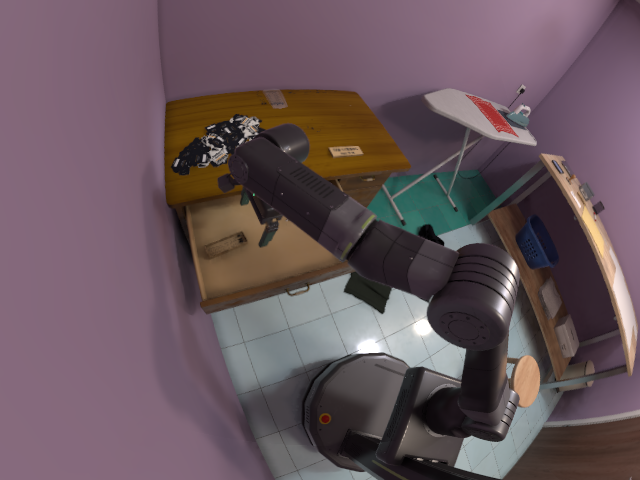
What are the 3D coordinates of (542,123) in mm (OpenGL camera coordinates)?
(2011, 1053, -1592)

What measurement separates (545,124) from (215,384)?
2.877 meters

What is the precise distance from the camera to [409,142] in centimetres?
158.1

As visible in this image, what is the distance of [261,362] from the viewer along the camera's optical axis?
1.123 metres

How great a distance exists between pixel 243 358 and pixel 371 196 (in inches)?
36.96

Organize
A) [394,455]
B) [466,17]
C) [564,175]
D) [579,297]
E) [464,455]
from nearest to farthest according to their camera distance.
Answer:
1. [394,455]
2. [466,17]
3. [464,455]
4. [564,175]
5. [579,297]

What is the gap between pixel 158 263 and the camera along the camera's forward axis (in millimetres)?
387

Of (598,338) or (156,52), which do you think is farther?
(598,338)

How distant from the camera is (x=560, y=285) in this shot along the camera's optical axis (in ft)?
5.699

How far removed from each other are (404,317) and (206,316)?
1.066 metres

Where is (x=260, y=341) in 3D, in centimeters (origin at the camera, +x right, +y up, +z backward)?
(-28.5, -48.6, -116.9)

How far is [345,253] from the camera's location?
1.049 ft

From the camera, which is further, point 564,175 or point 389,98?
point 564,175

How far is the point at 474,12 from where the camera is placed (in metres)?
0.720

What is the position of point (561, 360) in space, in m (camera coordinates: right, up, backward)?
(2.020, -1.008, -1.353)

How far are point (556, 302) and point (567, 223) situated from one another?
71.5 centimetres

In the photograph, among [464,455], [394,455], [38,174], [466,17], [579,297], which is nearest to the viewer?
[38,174]

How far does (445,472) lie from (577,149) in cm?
249.8

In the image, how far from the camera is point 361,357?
101.3cm

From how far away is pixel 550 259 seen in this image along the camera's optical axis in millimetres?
1610

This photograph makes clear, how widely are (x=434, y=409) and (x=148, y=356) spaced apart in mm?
667

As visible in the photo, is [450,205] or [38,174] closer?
[38,174]

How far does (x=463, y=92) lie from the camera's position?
3.852 feet
